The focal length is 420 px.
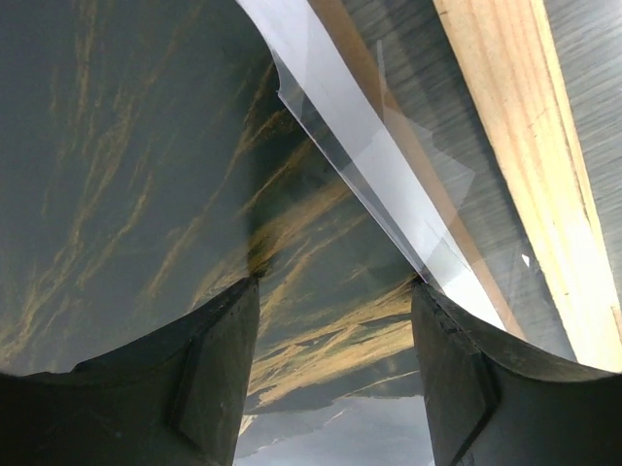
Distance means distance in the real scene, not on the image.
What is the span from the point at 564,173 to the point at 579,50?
35 mm

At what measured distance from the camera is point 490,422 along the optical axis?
0.228ft

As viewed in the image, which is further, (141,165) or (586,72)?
(141,165)

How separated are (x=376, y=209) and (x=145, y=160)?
69mm

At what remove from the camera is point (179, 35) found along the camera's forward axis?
3.89 inches

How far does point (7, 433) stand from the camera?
0.044 meters

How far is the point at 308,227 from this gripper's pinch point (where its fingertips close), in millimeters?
26

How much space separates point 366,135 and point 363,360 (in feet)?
0.367

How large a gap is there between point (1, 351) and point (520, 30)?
0.249 meters

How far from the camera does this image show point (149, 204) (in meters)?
0.136

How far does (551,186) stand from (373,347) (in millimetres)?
97

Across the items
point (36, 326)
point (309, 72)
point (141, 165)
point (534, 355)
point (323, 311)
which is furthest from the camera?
point (36, 326)

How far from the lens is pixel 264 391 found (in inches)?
8.35

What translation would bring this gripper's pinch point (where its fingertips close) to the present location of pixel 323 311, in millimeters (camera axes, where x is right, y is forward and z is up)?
(-3, 15, -12)

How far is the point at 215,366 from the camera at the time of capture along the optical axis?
0.099 meters

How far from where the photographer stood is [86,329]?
0.188m

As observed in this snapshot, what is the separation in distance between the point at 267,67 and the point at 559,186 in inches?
3.44

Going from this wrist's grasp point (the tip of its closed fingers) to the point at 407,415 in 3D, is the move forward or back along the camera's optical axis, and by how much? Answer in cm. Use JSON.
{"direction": "forward", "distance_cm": 6.7}

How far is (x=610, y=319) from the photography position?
15.2cm

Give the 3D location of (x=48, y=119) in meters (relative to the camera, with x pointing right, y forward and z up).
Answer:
(-0.071, 0.119, 0.031)

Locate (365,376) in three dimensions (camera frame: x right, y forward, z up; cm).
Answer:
(2.6, 19.4, -6.7)

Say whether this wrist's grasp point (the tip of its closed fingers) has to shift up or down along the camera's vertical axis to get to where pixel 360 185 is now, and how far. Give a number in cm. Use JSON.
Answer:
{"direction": "up", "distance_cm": 3.3}

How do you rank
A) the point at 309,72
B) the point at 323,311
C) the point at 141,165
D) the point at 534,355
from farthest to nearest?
the point at 323,311, the point at 141,165, the point at 309,72, the point at 534,355

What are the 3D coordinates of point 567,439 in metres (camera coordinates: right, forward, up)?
(0.033, 0.051, -0.027)

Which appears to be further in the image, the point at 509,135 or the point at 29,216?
the point at 29,216

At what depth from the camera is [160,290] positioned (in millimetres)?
165

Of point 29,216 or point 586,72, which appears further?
point 29,216
